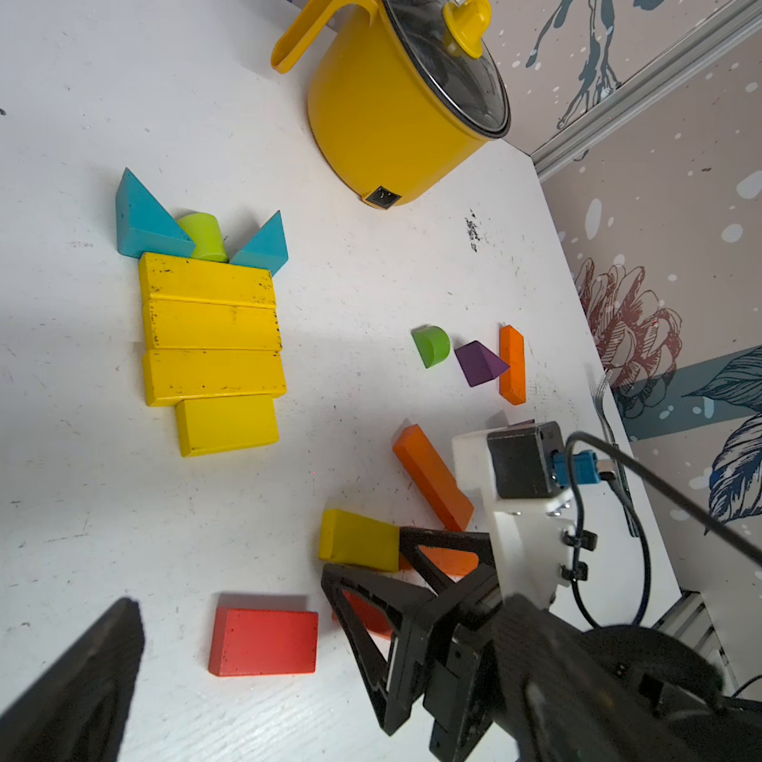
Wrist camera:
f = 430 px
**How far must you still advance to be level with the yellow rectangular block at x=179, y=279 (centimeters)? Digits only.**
20

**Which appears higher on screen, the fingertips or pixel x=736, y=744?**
the fingertips

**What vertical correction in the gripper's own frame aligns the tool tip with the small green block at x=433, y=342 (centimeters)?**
down 7

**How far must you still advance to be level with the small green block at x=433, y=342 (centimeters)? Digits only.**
32

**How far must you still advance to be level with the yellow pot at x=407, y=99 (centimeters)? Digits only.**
34

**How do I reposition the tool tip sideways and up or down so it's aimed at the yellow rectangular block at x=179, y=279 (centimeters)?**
left 9 / up 1

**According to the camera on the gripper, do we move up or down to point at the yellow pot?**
up

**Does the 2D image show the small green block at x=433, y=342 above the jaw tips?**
yes

